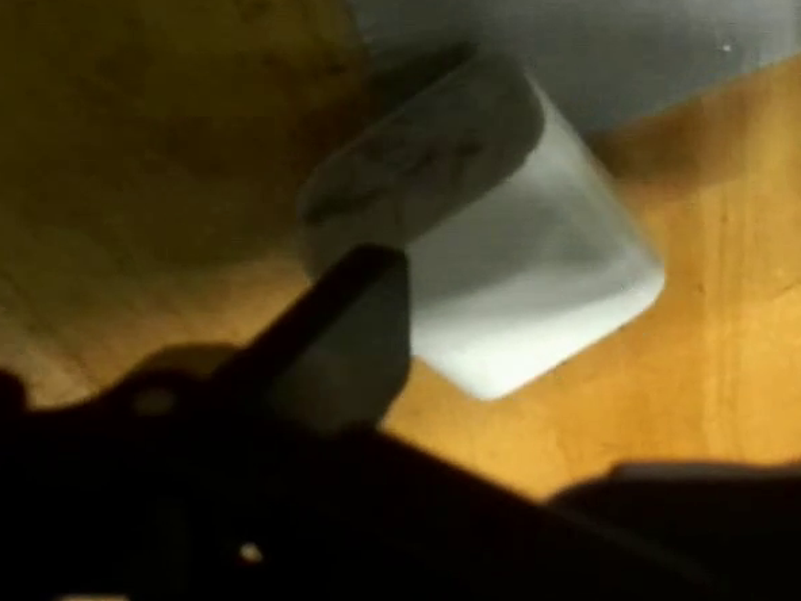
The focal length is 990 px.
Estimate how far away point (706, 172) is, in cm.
19.0
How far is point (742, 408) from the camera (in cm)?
24.5
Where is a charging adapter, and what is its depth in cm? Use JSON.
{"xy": [539, 272], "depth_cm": 14.9}
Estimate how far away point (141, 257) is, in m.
0.161
